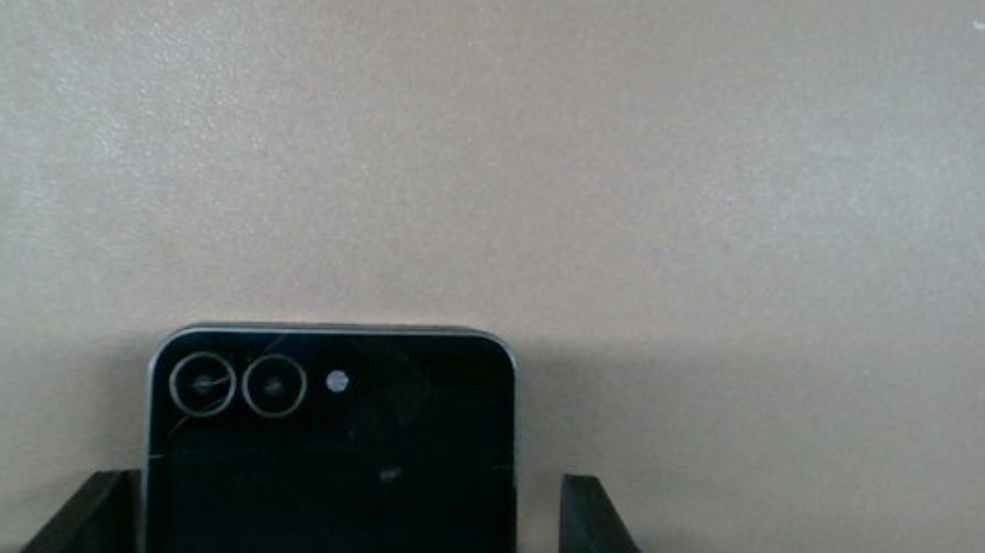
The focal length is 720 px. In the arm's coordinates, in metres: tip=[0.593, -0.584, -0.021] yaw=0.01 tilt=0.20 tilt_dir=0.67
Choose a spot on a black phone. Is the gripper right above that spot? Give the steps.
Black phone: pixel (330, 501)
Spot straight below the gripper: (349, 491)
Gap right in the image ≈ -0.006 m
Gap up in the image ≈ 0.006 m
Image right, in the arm's axes = (cos(yaw), sin(yaw)) = (cos(0.01), sin(0.01)) = (1.000, 0.010)
Image up, in the arm's axes = (-sin(yaw), cos(yaw)) = (-0.010, 1.000)
Move = gap right × image right + gap up × image up = -0.006 × (1.000, 0.010) + 0.006 × (-0.010, 1.000) = (-0.006, 0.006) m
Goal = tip + move = (0.593, -0.584) + (-0.006, 0.006) = (0.587, -0.578) m
Length of the move = √((-0.006)² + 0.006²) = 0.008 m
Lined up (within 0.02 m)? 0.008 < 0.02, so yes
